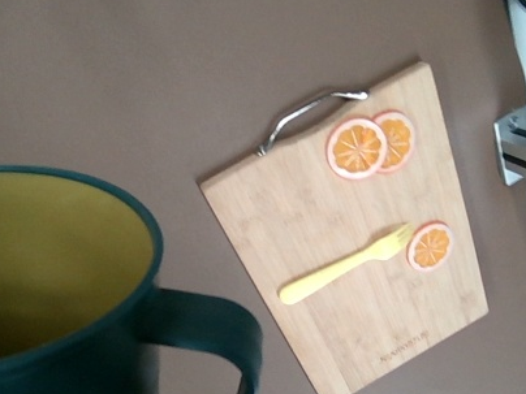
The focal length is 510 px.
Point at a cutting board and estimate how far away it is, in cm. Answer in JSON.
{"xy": [290, 217], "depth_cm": 48.7}
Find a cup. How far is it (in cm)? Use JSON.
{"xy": [11, 312], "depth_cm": 16.1}
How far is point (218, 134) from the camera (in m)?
0.45
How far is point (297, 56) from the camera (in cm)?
43.5
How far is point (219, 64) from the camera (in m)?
0.42
